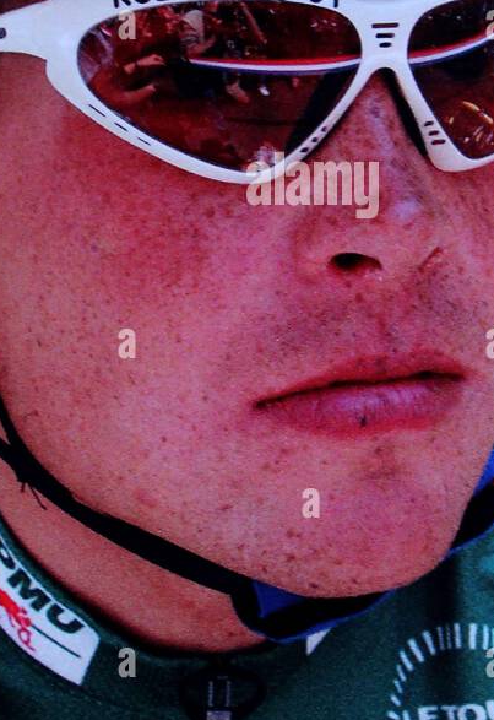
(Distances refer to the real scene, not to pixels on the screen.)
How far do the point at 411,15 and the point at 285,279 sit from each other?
0.79 feet

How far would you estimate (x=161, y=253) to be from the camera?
152 centimetres

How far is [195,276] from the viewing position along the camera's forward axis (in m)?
1.51

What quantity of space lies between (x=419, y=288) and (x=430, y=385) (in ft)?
0.27

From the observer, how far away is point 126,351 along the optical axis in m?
1.55

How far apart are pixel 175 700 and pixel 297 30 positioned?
0.62 m

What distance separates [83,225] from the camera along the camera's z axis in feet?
5.08

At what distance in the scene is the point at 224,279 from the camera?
1498 millimetres

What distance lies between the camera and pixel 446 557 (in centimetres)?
179

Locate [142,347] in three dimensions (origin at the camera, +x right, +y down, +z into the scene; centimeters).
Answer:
(-9, -1, 154)

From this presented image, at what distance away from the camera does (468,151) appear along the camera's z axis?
1.54m

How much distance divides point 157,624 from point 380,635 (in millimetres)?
216

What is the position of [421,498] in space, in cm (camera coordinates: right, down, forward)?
(14, 11, 151)

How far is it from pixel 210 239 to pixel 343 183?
0.39 feet

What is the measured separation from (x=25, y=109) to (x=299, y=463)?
0.40 metres

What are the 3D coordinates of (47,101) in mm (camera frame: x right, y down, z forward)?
(-173, -223, 1570)

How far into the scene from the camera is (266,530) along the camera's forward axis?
1.52 meters

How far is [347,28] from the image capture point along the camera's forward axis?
4.85 feet
